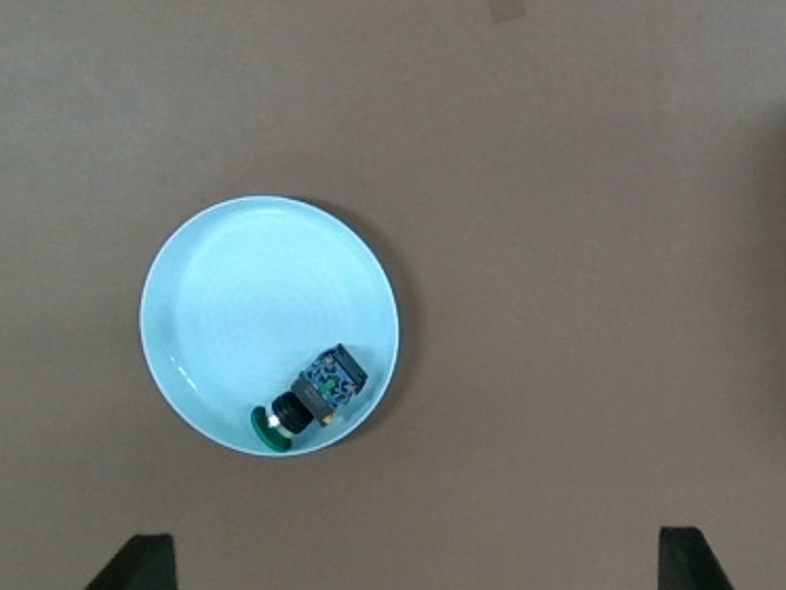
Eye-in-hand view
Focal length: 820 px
the light blue plate seen at column 264, row 281 left or right of hand: Left
approach-axis distance from fingertips to the light blue plate seen at column 264, row 281: 0.418 m
